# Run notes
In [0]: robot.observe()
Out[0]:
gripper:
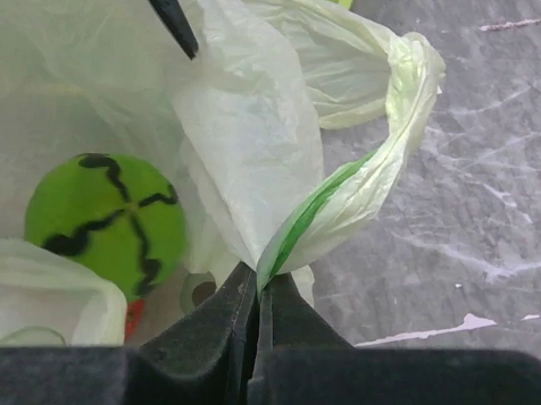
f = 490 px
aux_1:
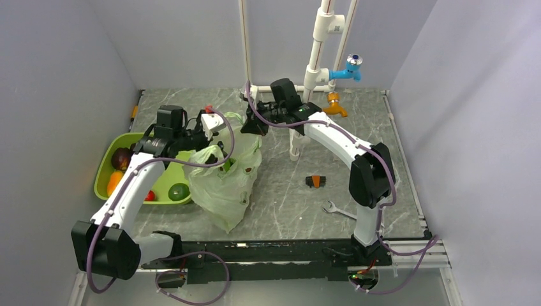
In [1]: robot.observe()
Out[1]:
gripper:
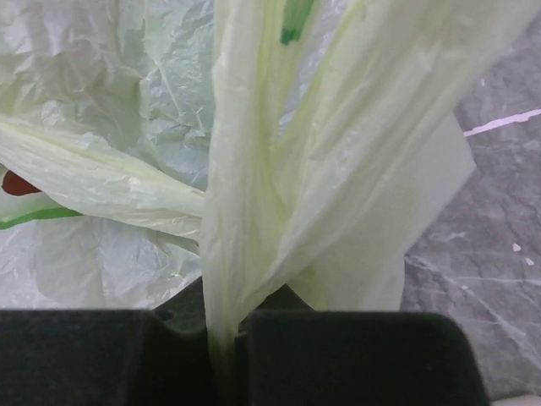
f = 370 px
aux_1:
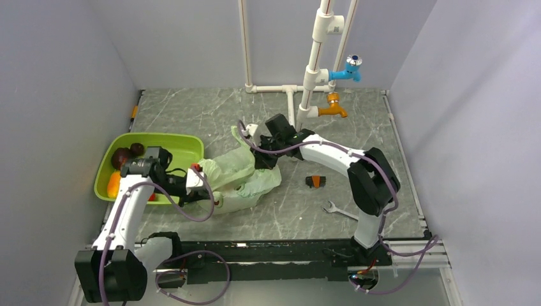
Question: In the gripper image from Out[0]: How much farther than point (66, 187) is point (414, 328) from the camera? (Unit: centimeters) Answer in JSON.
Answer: {"answer_cm": 10.0}

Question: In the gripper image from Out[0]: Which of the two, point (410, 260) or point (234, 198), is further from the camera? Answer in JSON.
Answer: {"answer": "point (410, 260)"}

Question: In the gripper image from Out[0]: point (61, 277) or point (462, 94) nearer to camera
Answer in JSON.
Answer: {"answer": "point (61, 277)"}

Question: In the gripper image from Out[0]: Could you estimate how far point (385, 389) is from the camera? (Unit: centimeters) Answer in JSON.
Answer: {"answer_cm": 3.2}

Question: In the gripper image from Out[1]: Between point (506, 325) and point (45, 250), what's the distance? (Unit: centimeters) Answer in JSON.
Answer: {"answer_cm": 26.0}

